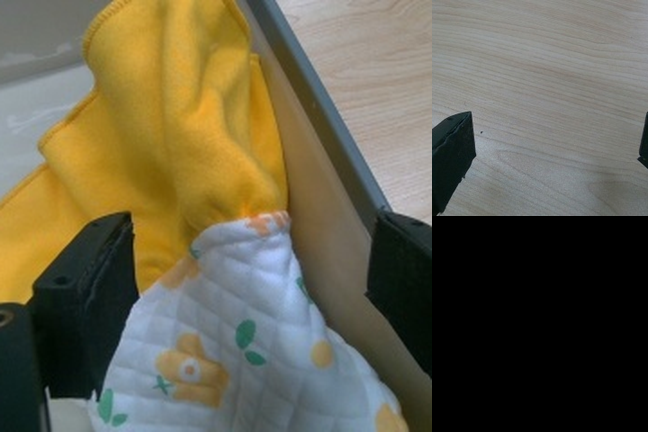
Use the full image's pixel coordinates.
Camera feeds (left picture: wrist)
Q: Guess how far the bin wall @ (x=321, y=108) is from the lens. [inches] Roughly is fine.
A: 5 in
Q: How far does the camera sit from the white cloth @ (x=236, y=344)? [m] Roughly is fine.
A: 0.12 m
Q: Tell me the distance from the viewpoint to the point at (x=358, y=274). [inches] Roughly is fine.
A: 5 in
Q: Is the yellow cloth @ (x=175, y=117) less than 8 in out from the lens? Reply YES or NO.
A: YES
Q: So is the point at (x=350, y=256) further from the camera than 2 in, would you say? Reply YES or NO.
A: YES
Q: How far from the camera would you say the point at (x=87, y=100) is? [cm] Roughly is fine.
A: 15 cm
